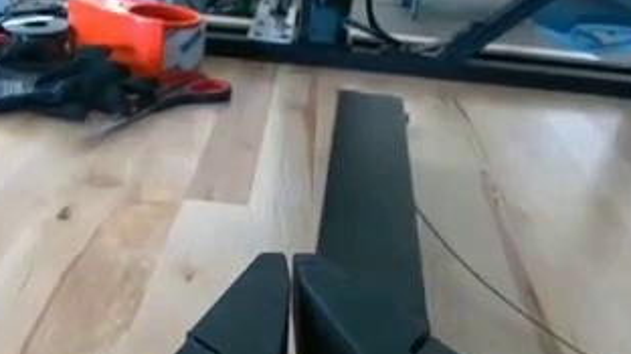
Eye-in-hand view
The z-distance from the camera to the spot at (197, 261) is 14.9 in.
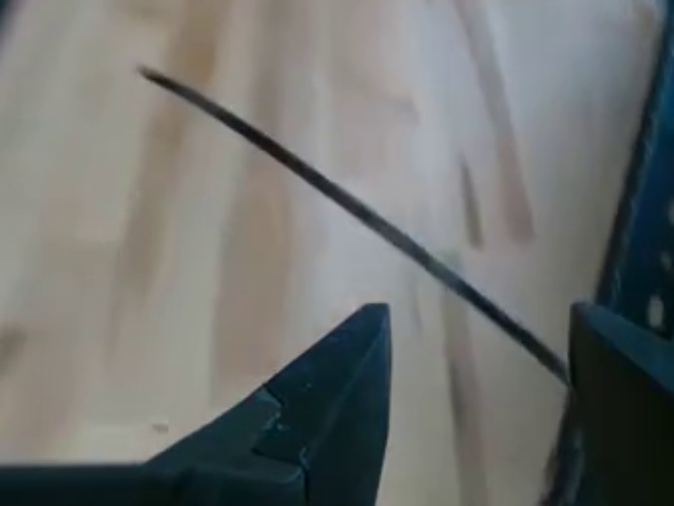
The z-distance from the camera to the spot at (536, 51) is 12.9 in.
